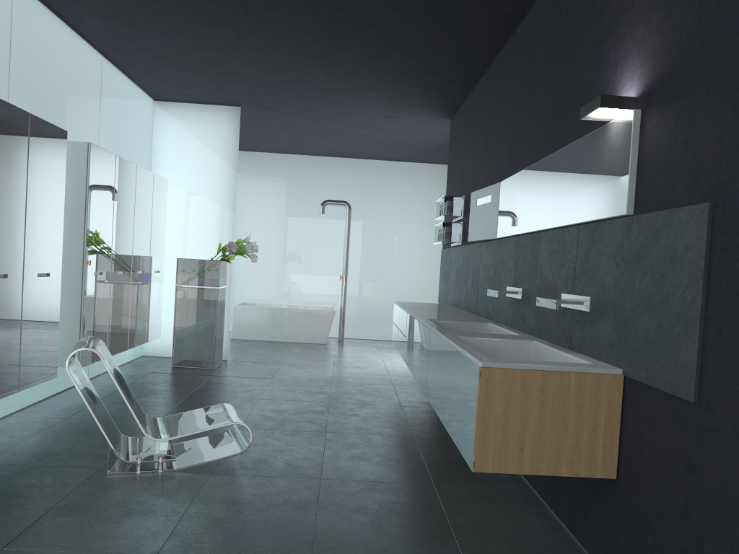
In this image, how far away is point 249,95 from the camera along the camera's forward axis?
882 cm

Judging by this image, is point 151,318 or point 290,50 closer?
point 290,50

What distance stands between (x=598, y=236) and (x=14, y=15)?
16.8ft

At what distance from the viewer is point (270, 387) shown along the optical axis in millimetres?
7728

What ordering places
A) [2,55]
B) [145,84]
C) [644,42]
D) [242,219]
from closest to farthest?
[644,42], [2,55], [145,84], [242,219]

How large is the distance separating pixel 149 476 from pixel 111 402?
236cm

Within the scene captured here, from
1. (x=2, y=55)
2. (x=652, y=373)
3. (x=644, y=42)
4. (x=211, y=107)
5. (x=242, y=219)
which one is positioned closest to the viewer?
(x=652, y=373)

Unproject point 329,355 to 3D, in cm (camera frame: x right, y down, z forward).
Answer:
(-67, 109, 1073)

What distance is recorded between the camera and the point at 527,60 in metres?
5.42

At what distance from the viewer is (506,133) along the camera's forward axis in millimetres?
6040

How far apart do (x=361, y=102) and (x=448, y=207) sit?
2.07 m

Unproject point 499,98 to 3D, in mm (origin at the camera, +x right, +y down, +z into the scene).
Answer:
(1302, -1935, 6430)

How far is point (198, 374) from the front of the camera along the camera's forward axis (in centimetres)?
835

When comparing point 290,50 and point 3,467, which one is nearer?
point 3,467

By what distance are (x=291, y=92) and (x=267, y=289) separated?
560cm

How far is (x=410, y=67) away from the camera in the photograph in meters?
7.17

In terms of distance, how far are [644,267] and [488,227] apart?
325 cm

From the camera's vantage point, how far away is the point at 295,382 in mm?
8152

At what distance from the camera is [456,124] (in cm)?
900

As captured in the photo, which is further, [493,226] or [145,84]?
[145,84]

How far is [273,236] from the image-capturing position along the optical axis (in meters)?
13.3

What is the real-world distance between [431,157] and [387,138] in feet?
6.02

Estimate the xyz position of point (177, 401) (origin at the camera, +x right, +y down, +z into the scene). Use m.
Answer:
(-2.02, 1.16, 6.71)
